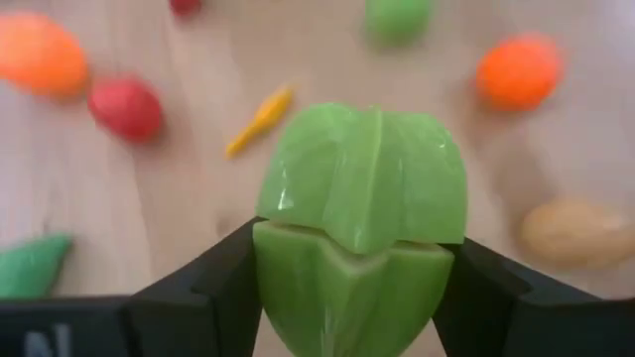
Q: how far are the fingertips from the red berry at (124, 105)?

7.1in

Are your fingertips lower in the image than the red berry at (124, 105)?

yes

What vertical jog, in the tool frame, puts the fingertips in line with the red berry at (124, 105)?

1.0in up

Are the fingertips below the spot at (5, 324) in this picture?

no

